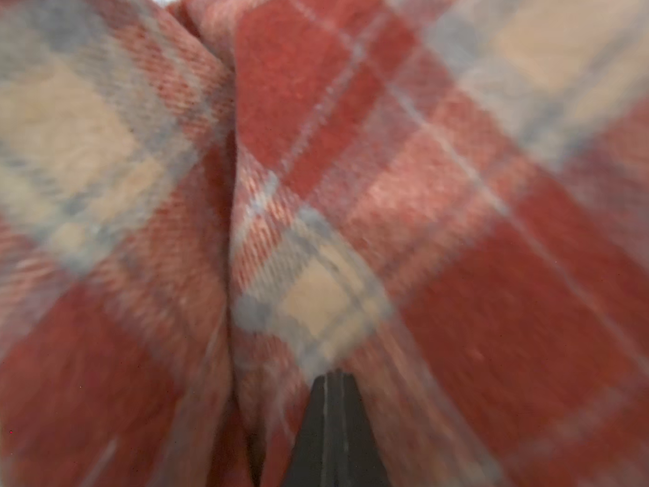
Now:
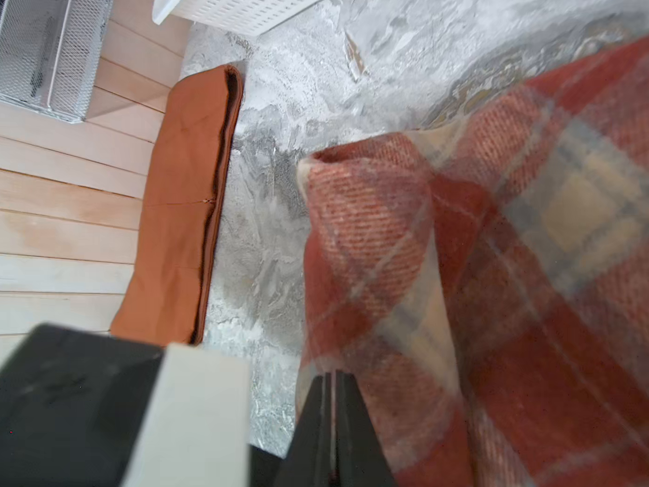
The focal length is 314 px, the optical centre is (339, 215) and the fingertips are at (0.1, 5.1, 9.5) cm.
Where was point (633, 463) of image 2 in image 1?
[648, 412]
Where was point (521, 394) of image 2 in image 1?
[480, 332]
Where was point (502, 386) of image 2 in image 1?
[447, 322]
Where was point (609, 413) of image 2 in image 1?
[612, 337]
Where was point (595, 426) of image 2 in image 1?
[594, 365]
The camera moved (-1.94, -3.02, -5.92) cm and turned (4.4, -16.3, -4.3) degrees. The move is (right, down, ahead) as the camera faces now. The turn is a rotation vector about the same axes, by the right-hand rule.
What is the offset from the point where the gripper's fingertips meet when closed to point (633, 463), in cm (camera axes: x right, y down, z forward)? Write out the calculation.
Same point in image 1: (648, 412)
Lens distortion: small
Corrected for the turn = (648, 412) rotated by (-4.4, 16.3, 4.3) degrees = (913, 595)
Disparity in x = 913 - 633 = 280 px
Pixels from centre = 913 - 339 = 574 px
Depth = (focal length * move right - pixels from centre * move ahead) / disparity = (314 * (-1.94) - 574 * (-5.92)) / 280 = (-609.16 - (-3398.08)) / 280 = 2788.92 / 280 = 10.0 cm
Right of the camera ~ 9.4 cm
Down from the camera ~ 7.3 cm
From the fingertips = (right, down, depth) - fingertips = (9.4, 7.3, 10.0) - (0.1, 5.1, 9.5) = (9.3, 2.2, 0.5) cm
Between the fingers? no
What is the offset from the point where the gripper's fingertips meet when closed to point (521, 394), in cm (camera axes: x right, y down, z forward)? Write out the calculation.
Same point in image 1: (480, 332)
Lens distortion: small
Corrected for the turn = (480, 332) rotated by (-4.4, 16.3, 4.3) degrees = (602, 404)
Disparity in x = 602 - 521 = 81 px
Pixels from centre = 602 - 339 = 263 px
Depth = (focal length * move right - pixels from centre * move ahead) / disparity = (314 * (-1.94) - 263 * (-5.92)) / 81 = (-609.16 - (-1556.96)) / 81 = 947.8 / 81 = 11.7 cm
Right of the camera ~ 6.8 cm
Down from the camera ~ 6.2 cm
From the fingertips = (right, down, depth) - fingertips = (6.8, 6.2, 11.7) - (0.1, 5.1, 9.5) = (6.7, 1.1, 2.2) cm
Between the fingers? no
